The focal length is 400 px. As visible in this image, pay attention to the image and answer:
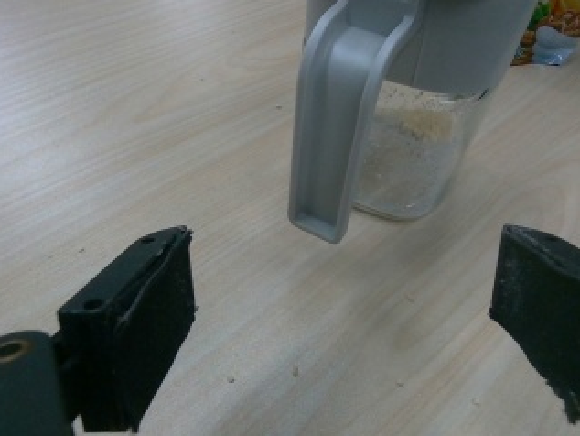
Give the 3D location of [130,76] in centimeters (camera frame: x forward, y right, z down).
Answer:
(24.7, -9.7, -8.7)

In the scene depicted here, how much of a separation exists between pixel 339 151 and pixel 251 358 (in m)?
0.077

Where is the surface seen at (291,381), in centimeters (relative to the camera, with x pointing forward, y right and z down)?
(13.4, 0.1, 5.5)

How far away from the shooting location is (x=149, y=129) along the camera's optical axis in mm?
216

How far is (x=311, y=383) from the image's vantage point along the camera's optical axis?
0.133 meters

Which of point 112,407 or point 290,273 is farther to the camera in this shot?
point 290,273

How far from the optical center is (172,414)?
12.7 centimetres

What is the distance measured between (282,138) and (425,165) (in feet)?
0.277

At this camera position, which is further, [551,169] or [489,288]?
[551,169]

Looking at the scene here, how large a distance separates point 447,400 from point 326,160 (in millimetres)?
90

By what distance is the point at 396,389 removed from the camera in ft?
0.434

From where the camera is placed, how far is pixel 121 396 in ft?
0.221

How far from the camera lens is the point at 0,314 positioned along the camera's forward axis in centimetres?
14.7

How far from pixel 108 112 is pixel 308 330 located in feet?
0.542

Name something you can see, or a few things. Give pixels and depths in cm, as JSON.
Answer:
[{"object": "handle", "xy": [337, 118], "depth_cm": 11.7}]

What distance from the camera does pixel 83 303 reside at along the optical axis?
0.216 feet

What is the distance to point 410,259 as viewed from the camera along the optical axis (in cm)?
16.6

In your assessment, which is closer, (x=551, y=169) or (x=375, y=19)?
(x=375, y=19)
